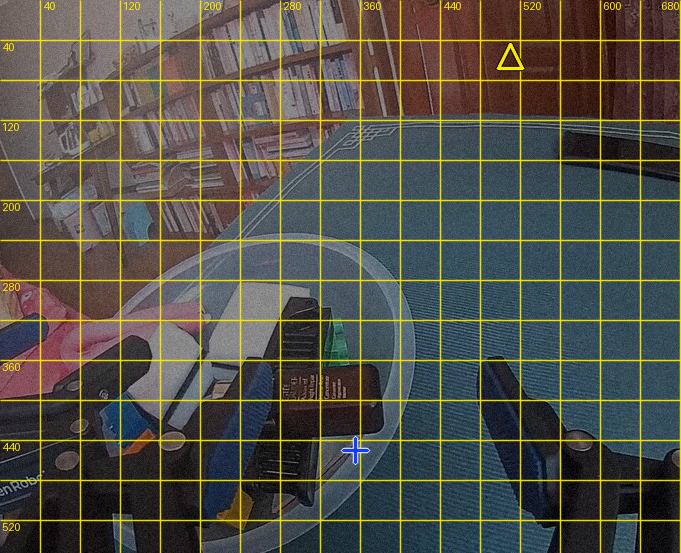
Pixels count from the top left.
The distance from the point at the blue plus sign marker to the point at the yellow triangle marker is 1302 millimeters.
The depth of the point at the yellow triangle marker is 1027 millimeters.
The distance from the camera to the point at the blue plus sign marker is 140 millimeters.
